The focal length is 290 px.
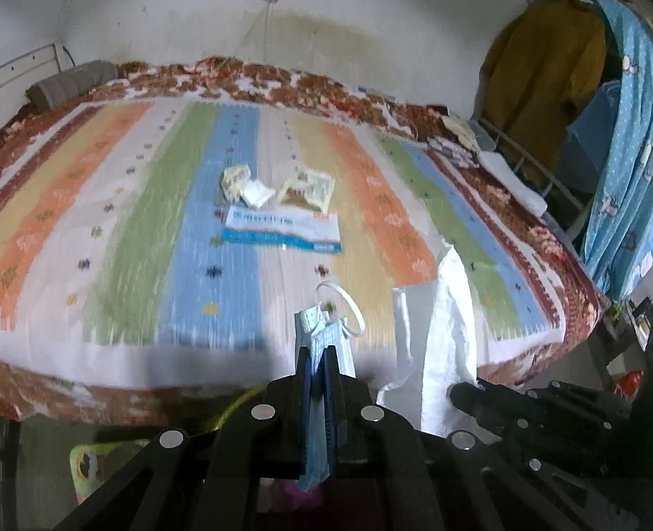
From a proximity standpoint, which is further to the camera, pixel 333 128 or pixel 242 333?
pixel 333 128

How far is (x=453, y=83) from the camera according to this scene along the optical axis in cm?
119.0

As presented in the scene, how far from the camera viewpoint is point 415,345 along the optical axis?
16.2 cm

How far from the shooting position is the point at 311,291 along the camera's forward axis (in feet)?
1.225

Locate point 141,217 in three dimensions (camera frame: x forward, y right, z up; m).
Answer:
(0.377, -0.280, 0.078)

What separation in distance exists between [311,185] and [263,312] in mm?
238

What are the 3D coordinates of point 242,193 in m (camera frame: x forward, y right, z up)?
(0.462, -0.138, 0.122)

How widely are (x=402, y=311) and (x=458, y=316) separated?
0.035 metres

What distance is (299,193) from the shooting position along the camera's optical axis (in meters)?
0.467

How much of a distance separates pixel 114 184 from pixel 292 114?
0.644 m

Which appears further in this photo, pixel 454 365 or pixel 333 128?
pixel 333 128

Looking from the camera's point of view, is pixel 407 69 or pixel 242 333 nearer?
pixel 242 333

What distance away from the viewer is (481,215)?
771 millimetres

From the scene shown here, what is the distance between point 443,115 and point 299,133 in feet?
2.951

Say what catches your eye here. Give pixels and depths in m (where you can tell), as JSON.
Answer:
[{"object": "bed", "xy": [74, 367], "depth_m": 0.225}, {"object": "clear wrapper", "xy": [307, 192]}, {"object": "blue-and-white packet", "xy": [283, 225], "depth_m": 0.450}]

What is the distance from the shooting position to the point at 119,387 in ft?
0.788

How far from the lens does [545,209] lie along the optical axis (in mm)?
927

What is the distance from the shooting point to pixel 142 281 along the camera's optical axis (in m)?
0.307
